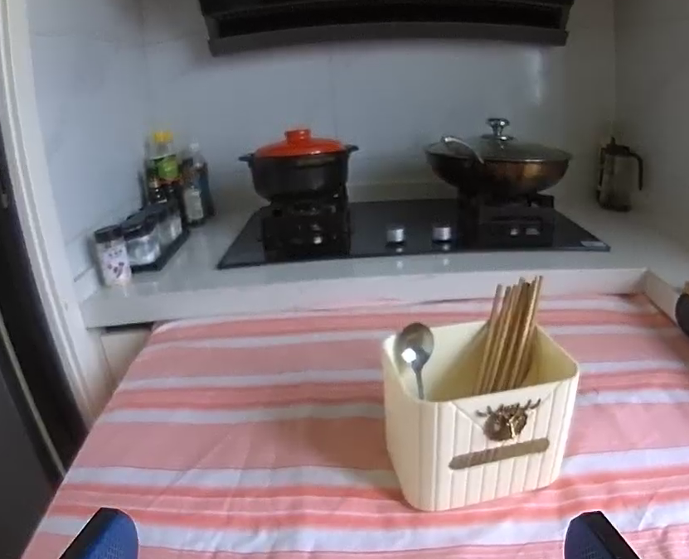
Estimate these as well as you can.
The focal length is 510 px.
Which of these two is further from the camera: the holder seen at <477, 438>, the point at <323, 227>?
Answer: The point at <323, 227>.
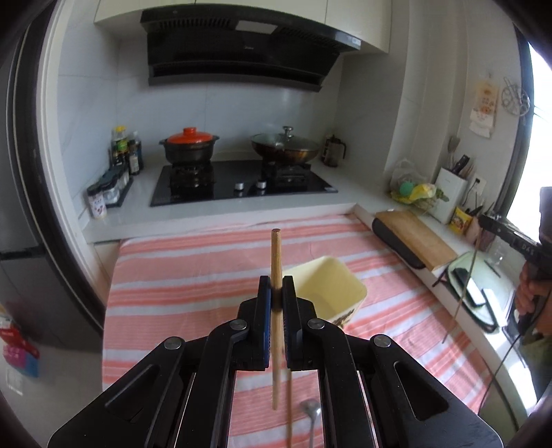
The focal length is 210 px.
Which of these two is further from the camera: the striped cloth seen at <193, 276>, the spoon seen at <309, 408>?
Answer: The striped cloth.
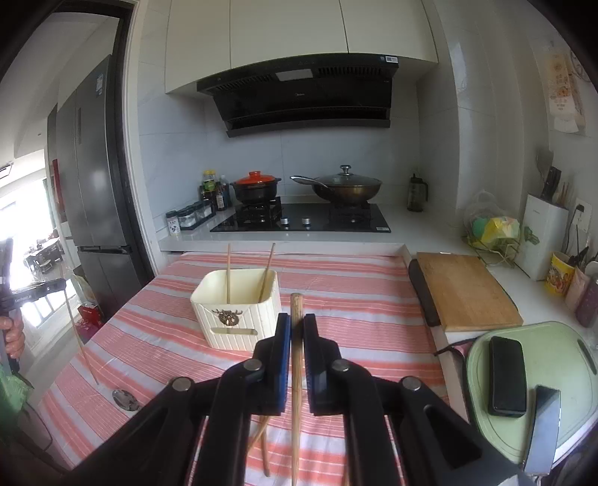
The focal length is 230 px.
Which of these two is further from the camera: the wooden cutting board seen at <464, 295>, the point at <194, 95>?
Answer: The point at <194, 95>.
